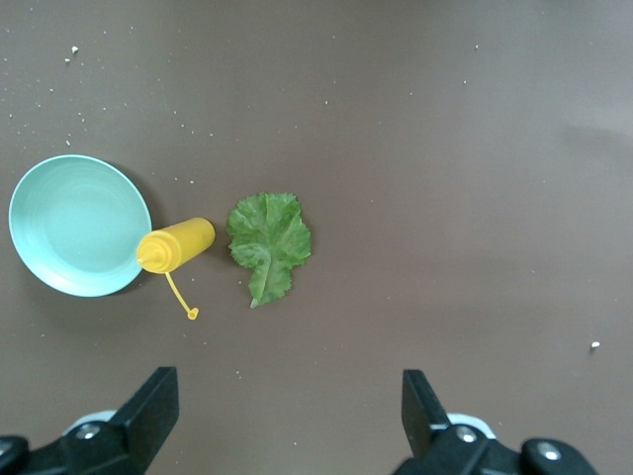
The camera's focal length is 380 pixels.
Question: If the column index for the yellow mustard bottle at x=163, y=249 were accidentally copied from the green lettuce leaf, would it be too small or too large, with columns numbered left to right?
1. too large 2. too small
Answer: 1

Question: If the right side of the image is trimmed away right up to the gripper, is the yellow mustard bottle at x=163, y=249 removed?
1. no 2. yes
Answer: 1

